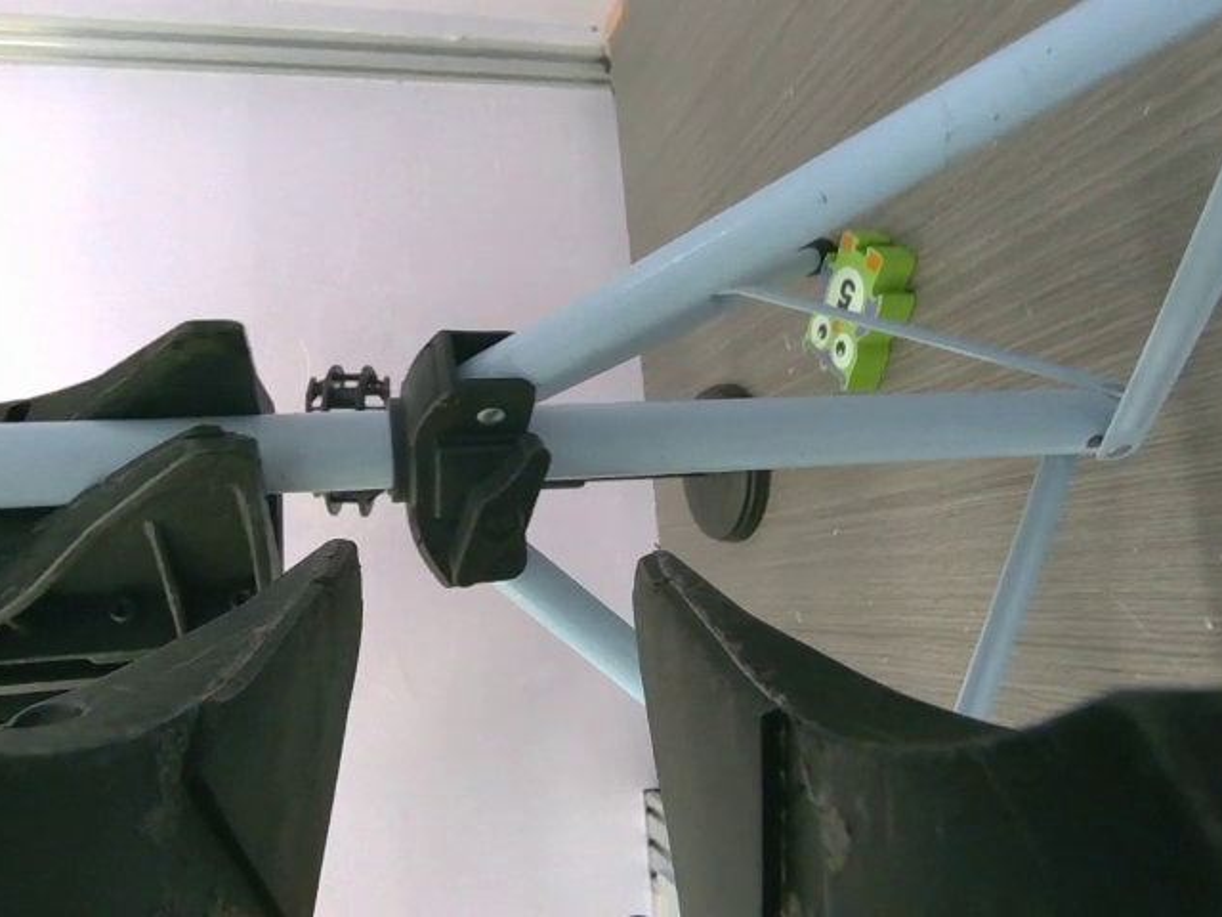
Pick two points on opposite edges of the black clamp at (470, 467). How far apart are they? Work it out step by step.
True size ≈ 5.7 cm
Edge pixels: (465, 334), (476, 584)
Size in the image = sqrt((476 - 465)^2 + (584 - 334)^2) = 250 px
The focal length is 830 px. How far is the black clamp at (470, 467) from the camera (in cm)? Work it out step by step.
Distance from the camera = focal length * true size / size in the image = 830 * 5.7 / 250 = 18.9 cm
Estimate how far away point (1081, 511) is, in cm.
30.1
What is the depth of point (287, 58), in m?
0.778
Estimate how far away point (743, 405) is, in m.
0.217
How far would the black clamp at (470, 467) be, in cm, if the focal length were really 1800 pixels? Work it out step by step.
Distance from the camera = focal length * true size / size in the image = 1800 * 5.7 / 250 = 41.0 cm
